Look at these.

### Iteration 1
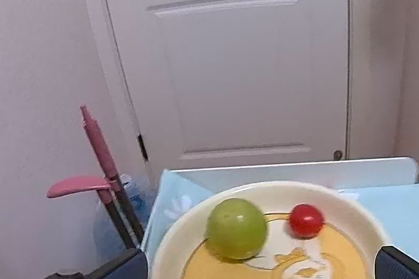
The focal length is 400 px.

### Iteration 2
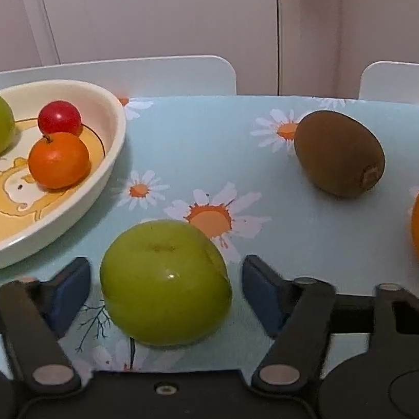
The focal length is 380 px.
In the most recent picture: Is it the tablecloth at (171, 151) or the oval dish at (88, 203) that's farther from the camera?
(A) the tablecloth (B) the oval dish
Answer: (A)
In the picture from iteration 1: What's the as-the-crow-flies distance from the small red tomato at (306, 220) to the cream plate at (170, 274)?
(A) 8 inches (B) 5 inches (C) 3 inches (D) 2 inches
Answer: (B)
